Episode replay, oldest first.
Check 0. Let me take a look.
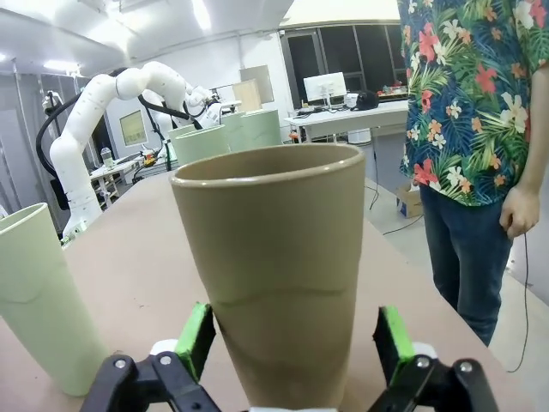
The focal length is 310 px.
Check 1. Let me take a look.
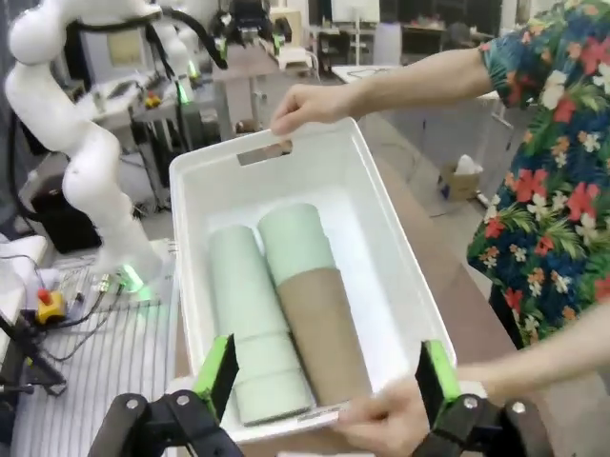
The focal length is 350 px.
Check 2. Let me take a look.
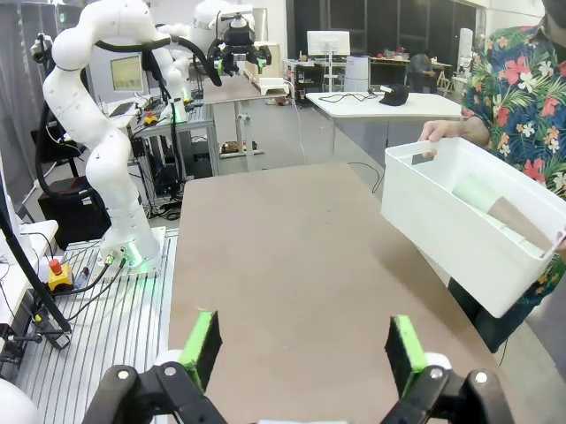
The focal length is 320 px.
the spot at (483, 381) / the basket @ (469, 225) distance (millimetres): 449
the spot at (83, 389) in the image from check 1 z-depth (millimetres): 627
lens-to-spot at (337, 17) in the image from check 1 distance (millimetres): 4066
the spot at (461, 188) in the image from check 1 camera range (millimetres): 2192
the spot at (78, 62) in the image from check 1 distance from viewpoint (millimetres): 4022
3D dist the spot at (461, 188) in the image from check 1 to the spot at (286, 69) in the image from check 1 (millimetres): 1406
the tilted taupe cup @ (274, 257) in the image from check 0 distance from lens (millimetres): 88
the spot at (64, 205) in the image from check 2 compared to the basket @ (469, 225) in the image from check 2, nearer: basket @ (469, 225) in the image from check 2
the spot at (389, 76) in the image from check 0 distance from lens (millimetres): 5976
